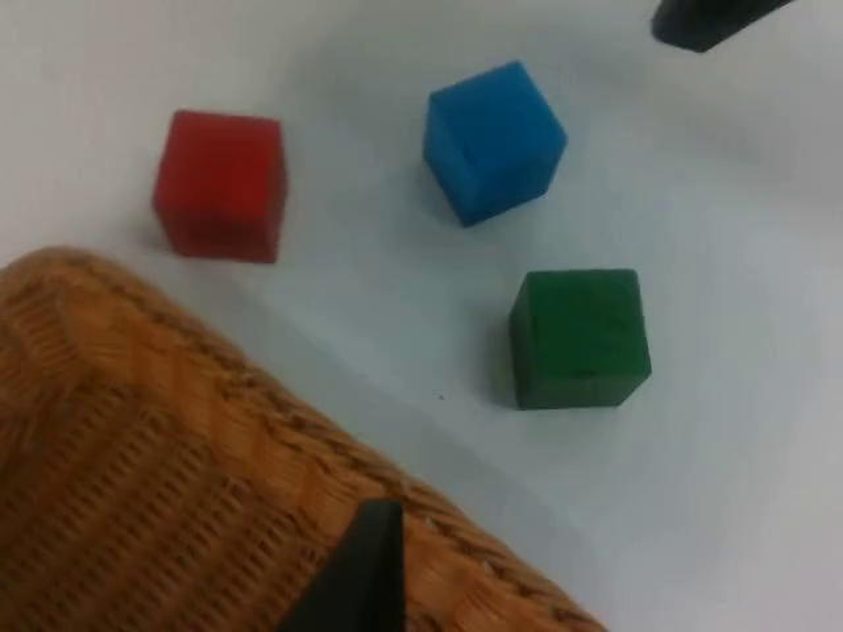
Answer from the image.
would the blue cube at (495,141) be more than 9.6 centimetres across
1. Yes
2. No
2

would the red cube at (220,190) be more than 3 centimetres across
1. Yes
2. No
1

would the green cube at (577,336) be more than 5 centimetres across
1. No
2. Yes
2

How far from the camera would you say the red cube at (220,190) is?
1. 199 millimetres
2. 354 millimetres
2

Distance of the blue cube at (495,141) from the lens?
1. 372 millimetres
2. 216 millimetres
1

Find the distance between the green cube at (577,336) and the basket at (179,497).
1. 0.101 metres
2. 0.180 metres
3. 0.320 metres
2

